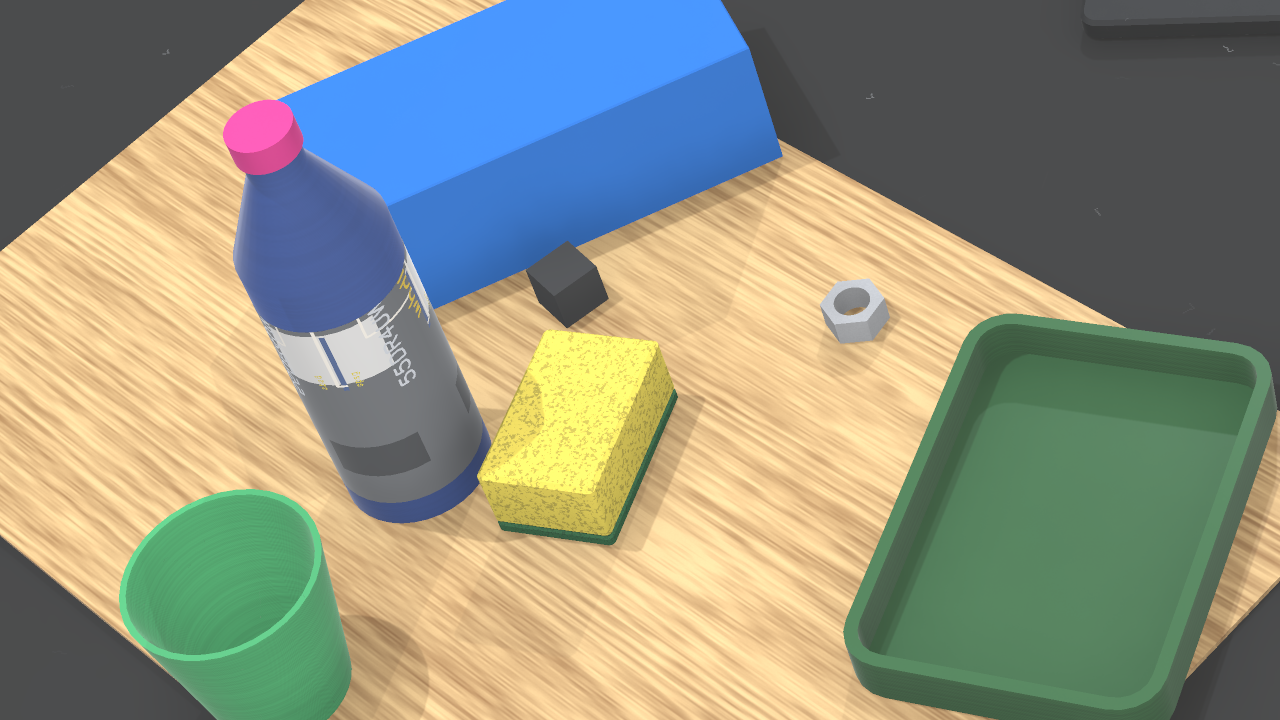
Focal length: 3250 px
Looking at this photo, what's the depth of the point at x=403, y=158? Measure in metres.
1.50 meters
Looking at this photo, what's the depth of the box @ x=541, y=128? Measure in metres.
1.49 meters
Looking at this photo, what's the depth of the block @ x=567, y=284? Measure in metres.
1.50 meters
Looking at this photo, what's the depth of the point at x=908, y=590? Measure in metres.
1.36 meters
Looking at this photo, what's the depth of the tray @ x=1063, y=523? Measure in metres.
1.36 meters
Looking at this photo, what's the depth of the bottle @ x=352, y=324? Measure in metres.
1.36 meters
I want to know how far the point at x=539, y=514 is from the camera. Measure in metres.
1.42 meters
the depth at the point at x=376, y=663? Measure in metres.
1.41 meters
